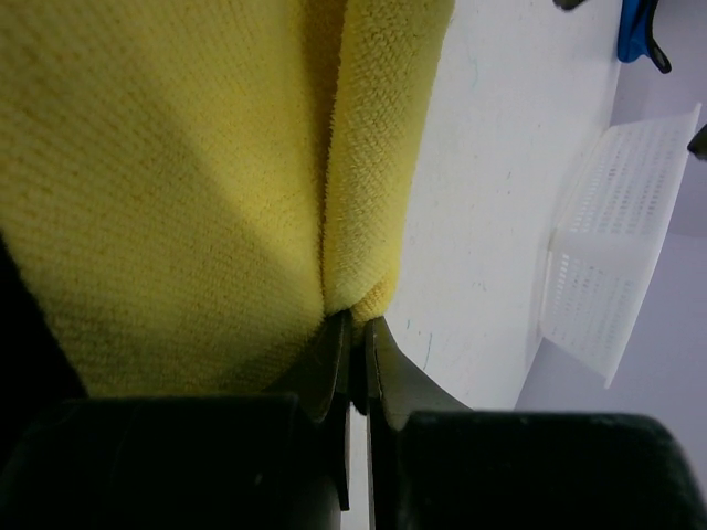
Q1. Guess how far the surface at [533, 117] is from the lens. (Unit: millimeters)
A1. approx. 309 mm

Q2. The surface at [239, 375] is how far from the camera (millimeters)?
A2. approx. 108 mm

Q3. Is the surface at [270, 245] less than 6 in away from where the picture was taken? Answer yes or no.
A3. yes

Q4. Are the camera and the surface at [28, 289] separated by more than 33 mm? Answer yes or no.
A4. yes

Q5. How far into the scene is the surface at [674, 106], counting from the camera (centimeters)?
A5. approx. 60.9 cm

